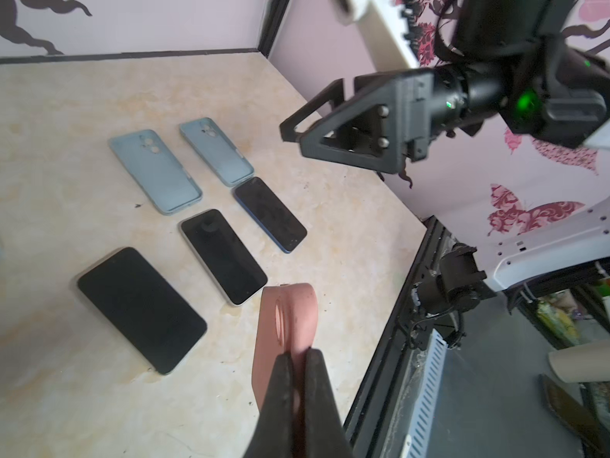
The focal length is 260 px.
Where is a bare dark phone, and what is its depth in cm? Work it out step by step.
Location: (124, 286)
Edges: (101, 262), (187, 352)
Size in pixels = √((187 - 101)² + (352 - 262)²) = 124 px
Actual size ≈ 14.6 cm
Distance from the camera = focal length × actual size / size in pixels = 260 × 14.6 / 124 = 30.6 cm
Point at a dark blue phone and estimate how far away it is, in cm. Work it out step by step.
Location: (255, 197)
Edges: (243, 183), (298, 244)
Size in pixels = √((298 - 243)² + (244 - 183)²) = 82 px
Actual size ≈ 14.7 cm
Distance from the camera = focal length × actual size / size in pixels = 260 × 14.7 / 82 = 46.6 cm
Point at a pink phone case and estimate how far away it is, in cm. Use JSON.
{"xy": [289, 308], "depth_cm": 9.8}
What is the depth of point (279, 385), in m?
0.075
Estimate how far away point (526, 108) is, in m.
0.224
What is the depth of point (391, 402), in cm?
40.8
